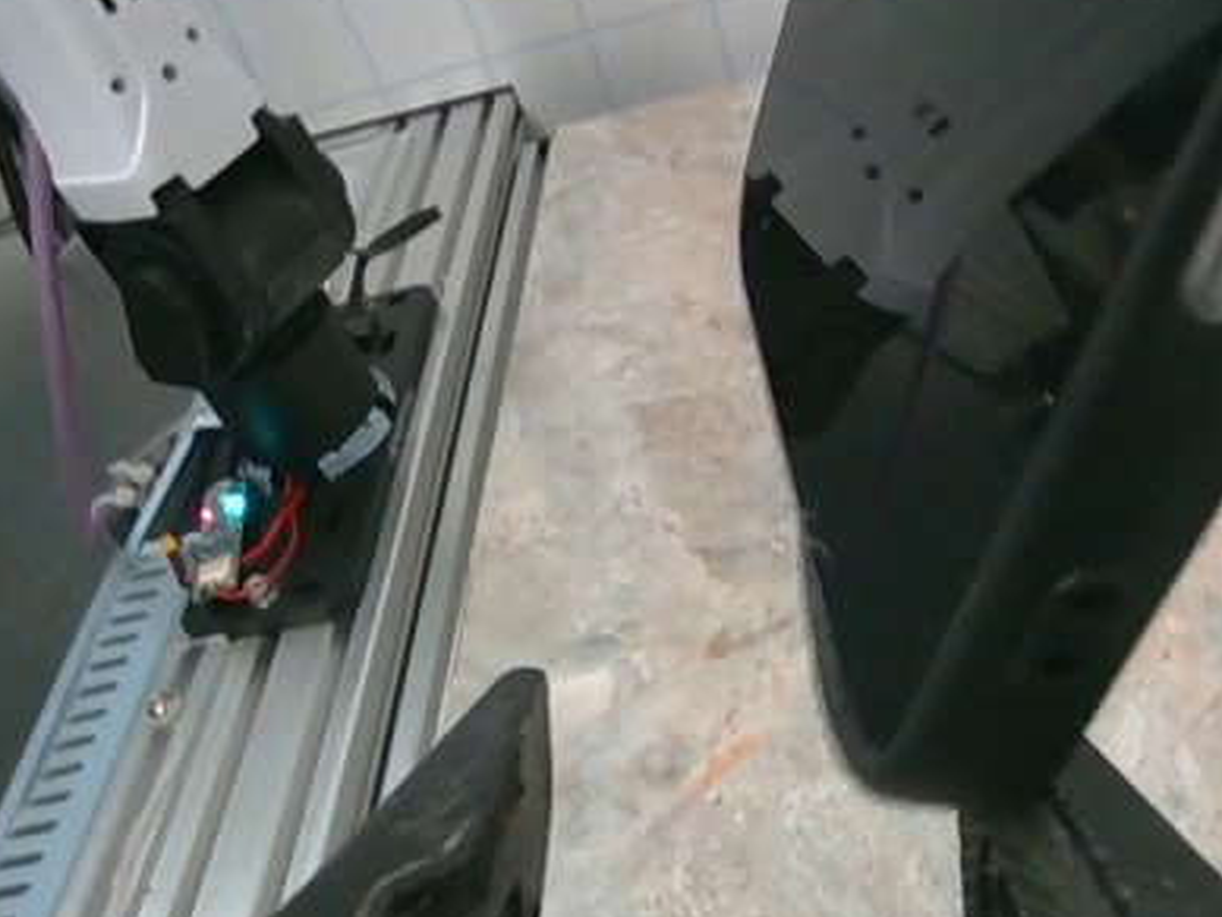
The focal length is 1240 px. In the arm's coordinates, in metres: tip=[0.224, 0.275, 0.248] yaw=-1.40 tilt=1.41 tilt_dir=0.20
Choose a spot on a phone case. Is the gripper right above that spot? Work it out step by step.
Phone case: pixel (1119, 486)
Spot straight below the gripper: below the picture
Error right in the picture ≈ 0.027 m
Error up in the picture ≈ -0.016 m (measured in the arm's xy plane; from this camera angle, the point appears above the landing spot)
Picture right, in the arm's axes = (cos(yaw), sin(yaw)) = (cos(-1.40), sin(-1.40)) = (0.170, -0.985)
Picture up, in the arm's axes = (-sin(yaw), cos(yaw)) = (0.985, 0.170)
Move = error right × picture right + error up × picture up = 0.027 × (0.170, -0.985) + (-0.016) × (0.985, 0.170) = (-0.011, -0.029) m
Goal = tip + move = (0.224, 0.275) + (-0.011, -0.029) = (0.213, 0.246) m
Length of the move = √((-0.011)² + (-0.029)²) = 0.031 m
Lined up (within 0.02 m)? 0.031 ≥ 0.02, so no
